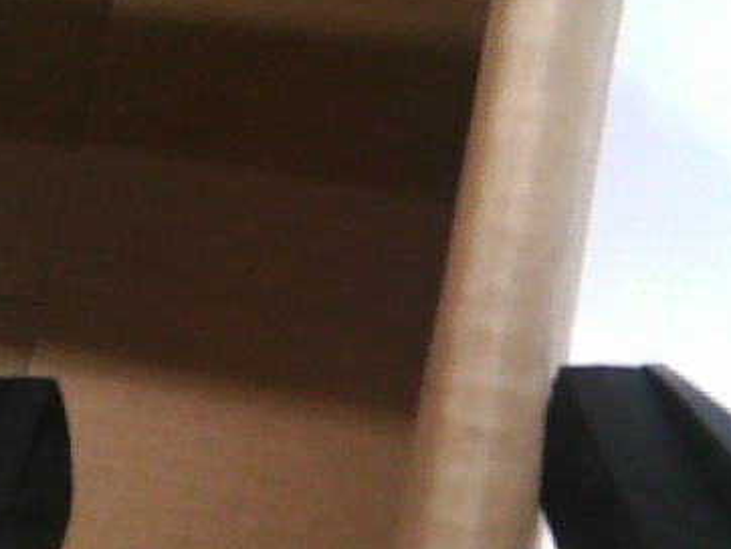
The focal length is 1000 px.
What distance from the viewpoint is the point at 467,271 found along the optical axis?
94 millimetres

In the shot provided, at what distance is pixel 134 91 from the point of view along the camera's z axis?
1.131 ft

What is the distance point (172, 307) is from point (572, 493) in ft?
0.807

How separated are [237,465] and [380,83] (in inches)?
5.25

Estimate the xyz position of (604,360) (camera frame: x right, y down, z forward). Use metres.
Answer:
(0.076, 0.027, 0.332)

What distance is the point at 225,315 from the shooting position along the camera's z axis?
1.095ft

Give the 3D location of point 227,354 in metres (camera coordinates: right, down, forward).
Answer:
(-0.046, 0.026, 0.332)

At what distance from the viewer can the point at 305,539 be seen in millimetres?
328

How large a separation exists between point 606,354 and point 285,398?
104 mm

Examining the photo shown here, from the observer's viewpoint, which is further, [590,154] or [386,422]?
[386,422]

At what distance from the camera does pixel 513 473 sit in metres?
0.099

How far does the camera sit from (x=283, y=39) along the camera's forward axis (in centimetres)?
34.0

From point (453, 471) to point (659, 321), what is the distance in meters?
0.252

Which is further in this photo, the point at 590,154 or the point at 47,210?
the point at 47,210

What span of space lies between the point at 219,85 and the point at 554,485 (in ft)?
0.840

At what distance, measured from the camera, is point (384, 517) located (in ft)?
1.087

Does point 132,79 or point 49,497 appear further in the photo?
point 132,79

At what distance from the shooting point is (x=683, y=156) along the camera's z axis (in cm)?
33.8

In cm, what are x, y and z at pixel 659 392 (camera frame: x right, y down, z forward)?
(3.0, 1.2, 10.8)

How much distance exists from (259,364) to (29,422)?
0.226m

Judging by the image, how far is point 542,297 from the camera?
0.099 metres
